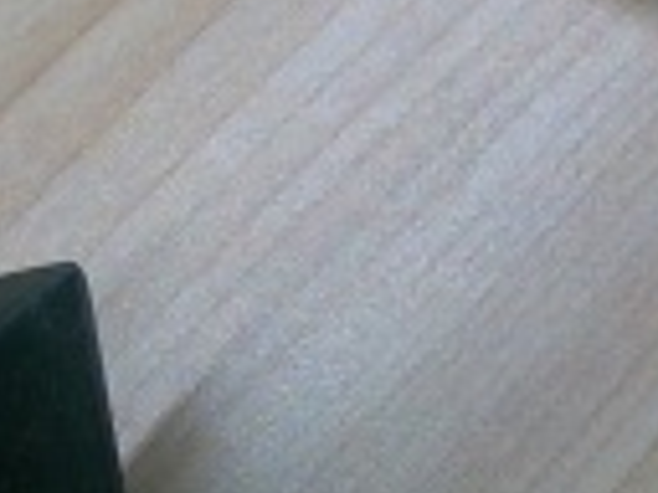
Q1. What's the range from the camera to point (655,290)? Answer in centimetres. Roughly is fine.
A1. Approximately 10 centimetres.

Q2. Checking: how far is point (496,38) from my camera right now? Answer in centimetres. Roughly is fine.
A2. It's roughly 11 centimetres from the lens.

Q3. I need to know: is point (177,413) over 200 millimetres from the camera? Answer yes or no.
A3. No.

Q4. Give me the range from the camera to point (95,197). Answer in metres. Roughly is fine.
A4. 0.12 metres.

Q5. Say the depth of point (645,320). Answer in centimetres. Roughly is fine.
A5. 10 centimetres, roughly.

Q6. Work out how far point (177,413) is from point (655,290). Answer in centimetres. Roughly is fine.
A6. It comes to 4 centimetres.

